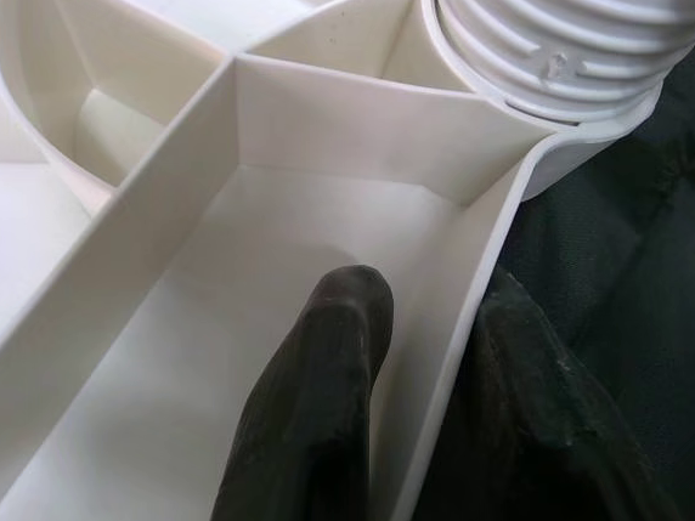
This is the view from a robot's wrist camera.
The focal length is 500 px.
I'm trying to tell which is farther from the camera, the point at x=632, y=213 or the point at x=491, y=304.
point at x=632, y=213
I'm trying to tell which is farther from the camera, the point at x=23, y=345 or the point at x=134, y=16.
point at x=134, y=16
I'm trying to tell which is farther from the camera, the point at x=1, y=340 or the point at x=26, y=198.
point at x=26, y=198
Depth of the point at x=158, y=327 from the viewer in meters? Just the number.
0.11
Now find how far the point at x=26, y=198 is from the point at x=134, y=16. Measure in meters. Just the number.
0.06
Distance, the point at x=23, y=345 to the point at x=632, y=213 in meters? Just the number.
0.15
